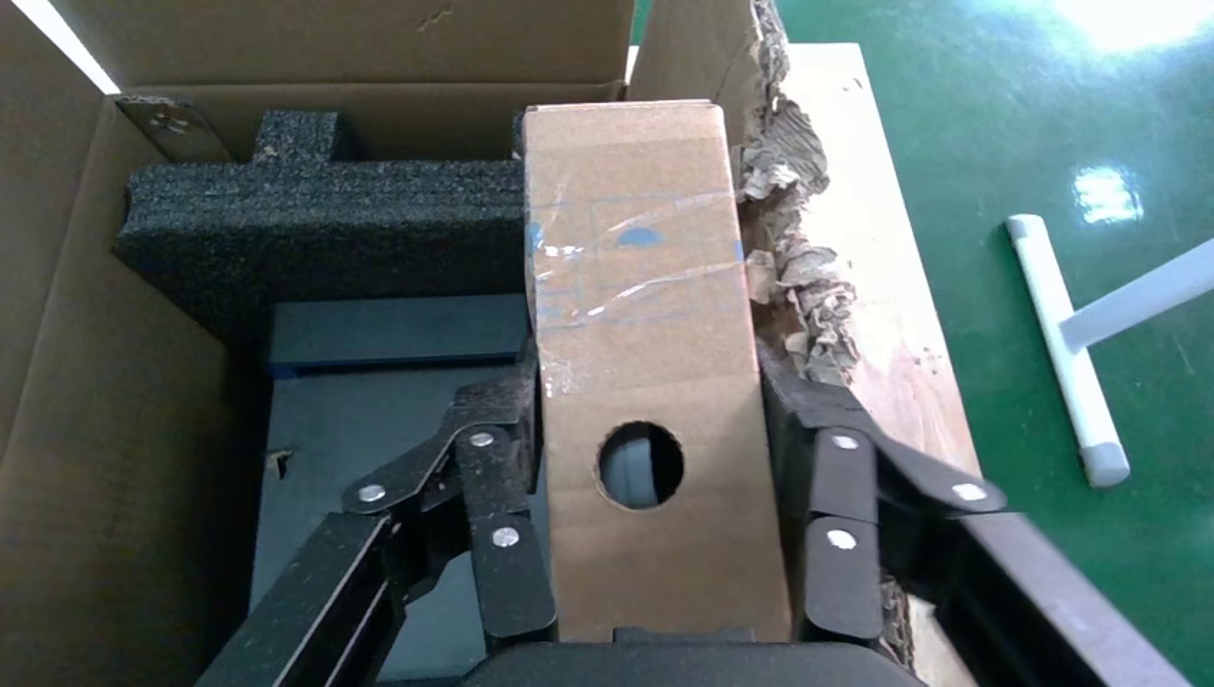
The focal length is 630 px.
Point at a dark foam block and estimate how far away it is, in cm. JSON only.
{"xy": [292, 228], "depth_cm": 31.7}
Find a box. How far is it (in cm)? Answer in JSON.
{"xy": [128, 483], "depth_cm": 32.5}
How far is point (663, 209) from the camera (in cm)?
14.5
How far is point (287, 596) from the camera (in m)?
0.083
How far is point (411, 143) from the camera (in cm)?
37.1
